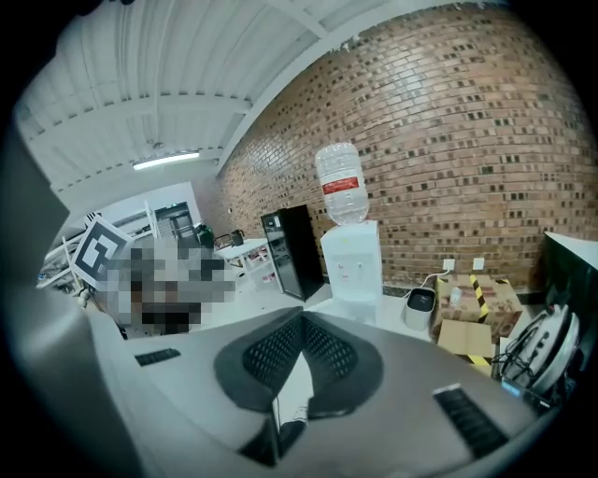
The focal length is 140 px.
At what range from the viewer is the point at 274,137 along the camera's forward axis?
1449 millimetres

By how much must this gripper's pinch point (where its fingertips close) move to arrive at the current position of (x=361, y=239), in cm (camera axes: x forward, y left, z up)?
(51.9, -28.9, 4.2)

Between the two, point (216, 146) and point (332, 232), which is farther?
point (216, 146)

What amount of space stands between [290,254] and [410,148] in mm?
1281

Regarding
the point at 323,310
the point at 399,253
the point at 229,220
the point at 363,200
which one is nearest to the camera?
the point at 363,200

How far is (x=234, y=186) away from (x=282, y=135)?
1.626 m

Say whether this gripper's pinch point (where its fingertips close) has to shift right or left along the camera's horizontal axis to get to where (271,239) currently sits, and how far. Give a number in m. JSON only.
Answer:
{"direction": "left", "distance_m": 0.302}

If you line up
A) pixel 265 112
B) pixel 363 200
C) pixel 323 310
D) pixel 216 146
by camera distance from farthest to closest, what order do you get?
pixel 216 146, pixel 265 112, pixel 323 310, pixel 363 200

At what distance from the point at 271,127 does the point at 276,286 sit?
2.062 m

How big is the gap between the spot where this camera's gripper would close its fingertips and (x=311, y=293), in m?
1.525

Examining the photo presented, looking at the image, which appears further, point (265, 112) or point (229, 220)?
point (229, 220)

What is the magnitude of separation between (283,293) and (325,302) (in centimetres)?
98.0

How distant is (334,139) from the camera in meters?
1.031

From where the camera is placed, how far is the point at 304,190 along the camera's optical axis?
1454 mm

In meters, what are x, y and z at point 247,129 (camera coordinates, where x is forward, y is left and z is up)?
(1.725, 0.797, 1.615)

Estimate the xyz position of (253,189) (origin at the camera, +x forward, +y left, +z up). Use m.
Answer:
(2.119, 0.747, 0.754)

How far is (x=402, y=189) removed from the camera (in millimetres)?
843

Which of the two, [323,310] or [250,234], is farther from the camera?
[250,234]

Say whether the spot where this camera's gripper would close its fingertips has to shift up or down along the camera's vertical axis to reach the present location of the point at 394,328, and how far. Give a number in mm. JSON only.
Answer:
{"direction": "down", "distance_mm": 618}

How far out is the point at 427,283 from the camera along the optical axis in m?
0.857

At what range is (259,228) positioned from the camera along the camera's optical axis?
2404mm

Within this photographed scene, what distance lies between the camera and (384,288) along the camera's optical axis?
117.4 cm

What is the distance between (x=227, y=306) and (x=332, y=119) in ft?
8.037

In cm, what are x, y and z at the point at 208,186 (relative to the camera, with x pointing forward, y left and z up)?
(390.5, 294.1, 163.7)

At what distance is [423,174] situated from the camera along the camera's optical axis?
0.705m

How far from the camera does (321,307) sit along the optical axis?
81.4 centimetres

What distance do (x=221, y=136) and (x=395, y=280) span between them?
3.564 m
